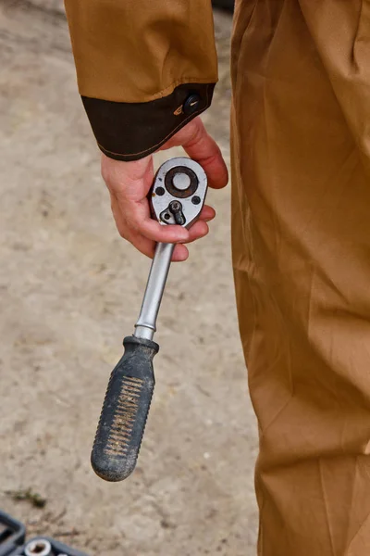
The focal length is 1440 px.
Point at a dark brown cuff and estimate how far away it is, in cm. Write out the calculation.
Position in the image: (144, 120)
Endpoints: (95, 136), (211, 99)
Size in the image = √((211 - 95)² + (136 - 99)²) = 122 px
Actual size ≈ 9.0 cm
Distance from the camera = focal length · actual size / size in the image = 1440 · 9.0 / 122 = 106.2 cm
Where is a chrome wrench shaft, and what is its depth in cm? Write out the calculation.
Position in the image: (154, 291)
Endpoints: (142, 337), (166, 244)
Size in the image = √((166 - 142)² + (337 - 244)²) = 96 px
Actual size ≈ 7.6 cm
Distance from the camera = focal length · actual size / size in the image = 1440 · 7.6 / 96 = 114.0 cm
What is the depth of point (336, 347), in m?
1.039
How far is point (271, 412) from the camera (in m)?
1.115
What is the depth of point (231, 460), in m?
1.640
